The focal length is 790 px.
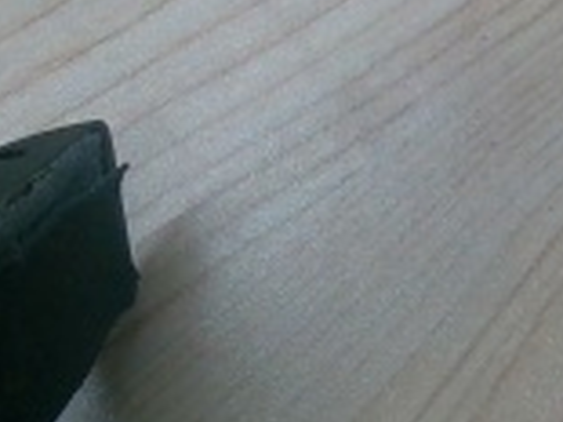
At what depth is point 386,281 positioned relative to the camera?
0.342ft

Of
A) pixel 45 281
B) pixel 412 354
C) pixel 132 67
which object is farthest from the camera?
pixel 132 67

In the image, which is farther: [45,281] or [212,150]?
[212,150]

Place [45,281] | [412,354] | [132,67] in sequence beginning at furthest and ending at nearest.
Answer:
[132,67] → [412,354] → [45,281]

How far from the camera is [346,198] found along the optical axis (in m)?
0.109

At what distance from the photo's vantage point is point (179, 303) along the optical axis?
4.28 inches

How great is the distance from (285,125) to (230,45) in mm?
16

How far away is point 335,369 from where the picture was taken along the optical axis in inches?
4.02

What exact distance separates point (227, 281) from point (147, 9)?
0.045m

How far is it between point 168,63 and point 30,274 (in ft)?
0.170

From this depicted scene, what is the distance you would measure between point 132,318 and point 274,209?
23 millimetres

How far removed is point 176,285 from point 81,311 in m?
0.026

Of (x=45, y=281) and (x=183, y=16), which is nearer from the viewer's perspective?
(x=45, y=281)

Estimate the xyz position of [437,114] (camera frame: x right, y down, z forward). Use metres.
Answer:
(0.022, -0.014, 0.110)

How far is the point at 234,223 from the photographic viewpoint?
0.111m

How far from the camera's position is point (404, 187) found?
10.8cm

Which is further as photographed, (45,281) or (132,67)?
(132,67)

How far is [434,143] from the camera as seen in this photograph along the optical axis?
10.9 cm

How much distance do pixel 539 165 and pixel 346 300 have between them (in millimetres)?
32

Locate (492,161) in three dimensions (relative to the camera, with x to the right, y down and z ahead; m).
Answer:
(0.029, -0.007, 0.106)

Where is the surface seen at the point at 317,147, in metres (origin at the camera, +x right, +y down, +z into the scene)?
(0.005, -0.009, 0.112)

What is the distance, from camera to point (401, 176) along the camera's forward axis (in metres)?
0.108

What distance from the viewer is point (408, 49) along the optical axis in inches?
4.48
